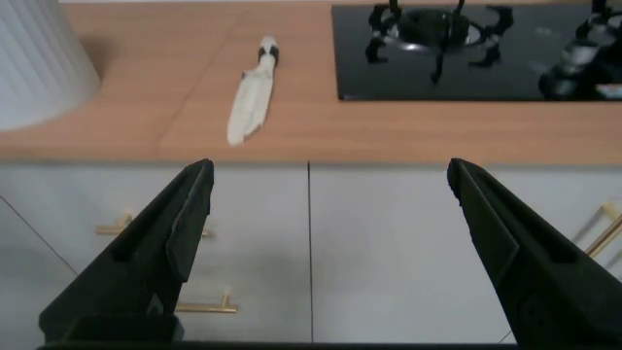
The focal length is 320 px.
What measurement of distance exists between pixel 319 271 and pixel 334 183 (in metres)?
0.232

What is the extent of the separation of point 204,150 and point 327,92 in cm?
16.0

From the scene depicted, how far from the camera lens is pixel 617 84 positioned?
39.1 cm

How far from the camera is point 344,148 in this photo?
0.307 m

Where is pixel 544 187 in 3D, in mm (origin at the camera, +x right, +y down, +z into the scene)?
(259, 14, 346)

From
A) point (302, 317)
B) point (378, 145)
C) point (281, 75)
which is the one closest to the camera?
point (378, 145)

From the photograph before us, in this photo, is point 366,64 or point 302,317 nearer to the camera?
point 366,64

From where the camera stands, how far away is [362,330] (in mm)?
733

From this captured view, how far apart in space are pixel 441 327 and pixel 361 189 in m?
0.551

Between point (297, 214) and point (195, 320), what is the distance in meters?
0.485

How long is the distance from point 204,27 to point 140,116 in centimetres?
28.2

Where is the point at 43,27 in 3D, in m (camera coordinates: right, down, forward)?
(-0.296, -0.164, 0.352)

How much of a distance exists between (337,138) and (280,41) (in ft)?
0.858

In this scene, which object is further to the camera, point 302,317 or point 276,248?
point 302,317

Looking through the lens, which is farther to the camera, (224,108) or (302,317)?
(302,317)

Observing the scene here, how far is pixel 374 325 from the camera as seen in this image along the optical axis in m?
0.705

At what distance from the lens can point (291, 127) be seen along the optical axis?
1.082 feet

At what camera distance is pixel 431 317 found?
0.671 m

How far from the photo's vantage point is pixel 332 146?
30.9cm

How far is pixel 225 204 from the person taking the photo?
0.376m

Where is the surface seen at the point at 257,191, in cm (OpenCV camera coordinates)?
(-5.8, 1.8, 35.3)

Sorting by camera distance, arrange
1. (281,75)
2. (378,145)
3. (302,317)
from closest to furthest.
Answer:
(378,145), (281,75), (302,317)

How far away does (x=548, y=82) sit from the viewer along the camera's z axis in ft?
1.288
